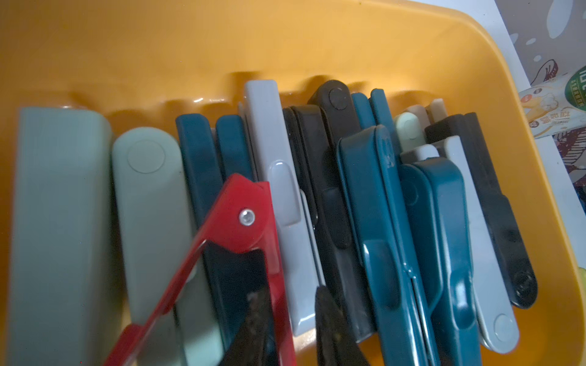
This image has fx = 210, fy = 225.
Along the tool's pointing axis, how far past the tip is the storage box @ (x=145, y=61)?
about 5.2 centimetres
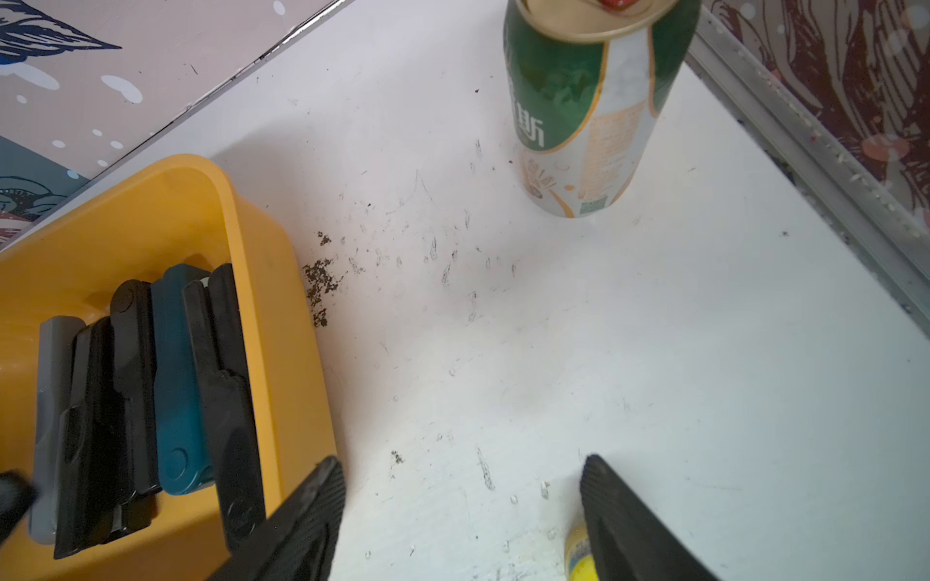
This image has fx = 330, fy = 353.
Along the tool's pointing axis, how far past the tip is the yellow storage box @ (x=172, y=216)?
about 15.1 centimetres
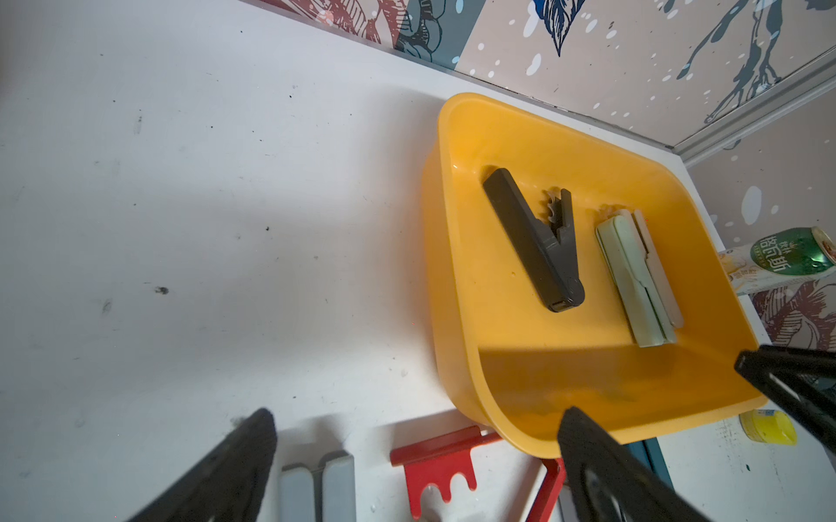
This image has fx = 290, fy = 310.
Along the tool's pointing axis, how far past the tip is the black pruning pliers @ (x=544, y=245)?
about 18.6 centimetres
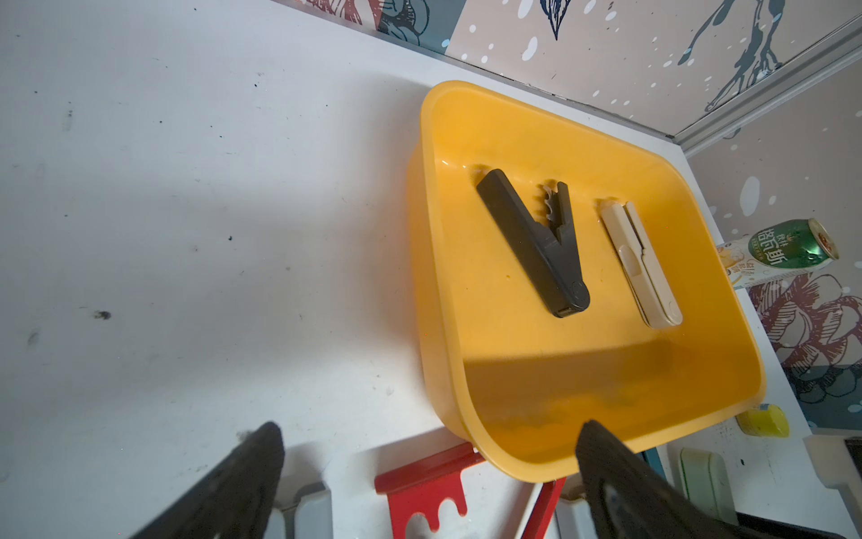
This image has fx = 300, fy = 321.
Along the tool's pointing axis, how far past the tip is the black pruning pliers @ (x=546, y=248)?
about 18.1 centimetres
